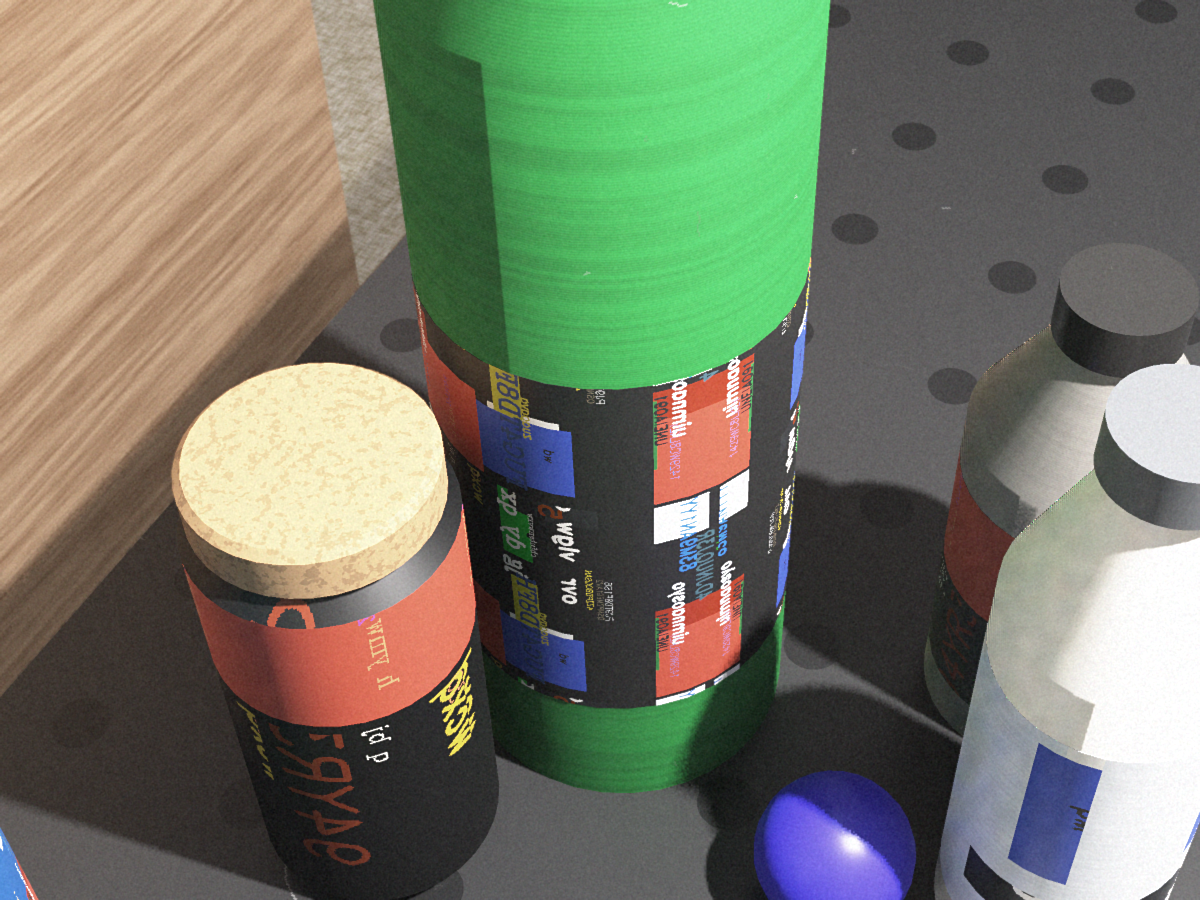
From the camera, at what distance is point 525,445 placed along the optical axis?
0.391 meters

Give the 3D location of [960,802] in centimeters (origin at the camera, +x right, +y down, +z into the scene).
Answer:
(8.4, 8.2, 42.4)

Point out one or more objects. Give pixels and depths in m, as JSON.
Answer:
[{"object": "ball", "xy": [834, 841], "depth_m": 0.433}]

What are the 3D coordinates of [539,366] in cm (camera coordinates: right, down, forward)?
(-1.2, -1.7, 37.1)

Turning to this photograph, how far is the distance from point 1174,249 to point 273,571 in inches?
14.96

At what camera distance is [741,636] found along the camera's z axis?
45.5cm

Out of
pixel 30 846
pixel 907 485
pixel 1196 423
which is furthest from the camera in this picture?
pixel 907 485

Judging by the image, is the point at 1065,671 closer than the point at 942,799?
Yes

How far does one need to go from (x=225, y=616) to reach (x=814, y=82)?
163 mm

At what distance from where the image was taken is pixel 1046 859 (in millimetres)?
402

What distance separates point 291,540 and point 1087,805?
17.4cm

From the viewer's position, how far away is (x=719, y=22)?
0.317 m

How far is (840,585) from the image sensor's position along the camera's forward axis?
532 mm

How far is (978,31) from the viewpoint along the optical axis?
0.713 metres

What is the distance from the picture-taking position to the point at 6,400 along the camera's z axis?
1.042 metres

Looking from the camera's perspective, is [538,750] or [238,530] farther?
[538,750]

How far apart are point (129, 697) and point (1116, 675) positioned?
283 millimetres

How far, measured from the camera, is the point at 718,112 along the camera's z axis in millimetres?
327
